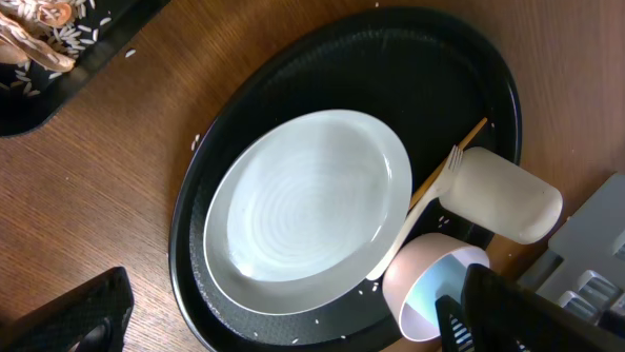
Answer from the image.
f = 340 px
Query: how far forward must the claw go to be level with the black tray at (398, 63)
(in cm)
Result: 21.1 centimeters.
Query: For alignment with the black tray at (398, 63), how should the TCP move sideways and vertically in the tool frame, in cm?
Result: 7.9 centimeters right, then 2.3 centimeters up.
